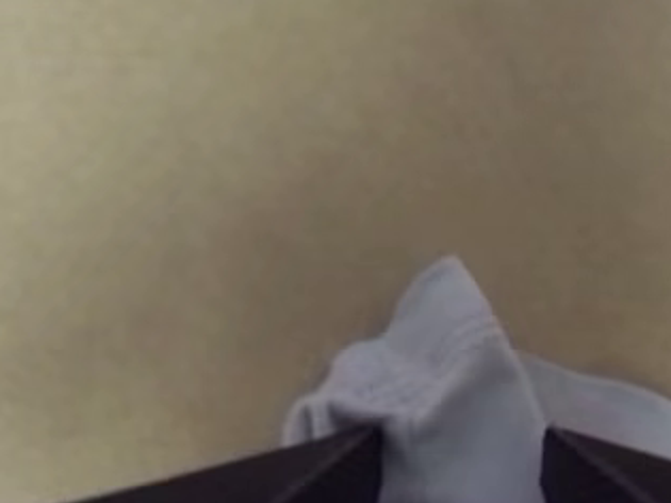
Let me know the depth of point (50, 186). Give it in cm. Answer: 14.6 centimeters.
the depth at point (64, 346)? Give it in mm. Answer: 133 millimeters.
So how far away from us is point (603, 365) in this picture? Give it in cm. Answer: 15.1 centimeters.
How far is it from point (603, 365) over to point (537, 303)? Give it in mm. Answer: 20 millimeters.
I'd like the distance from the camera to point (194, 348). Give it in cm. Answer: 13.8 centimeters.
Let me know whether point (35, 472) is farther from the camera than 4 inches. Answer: Yes.
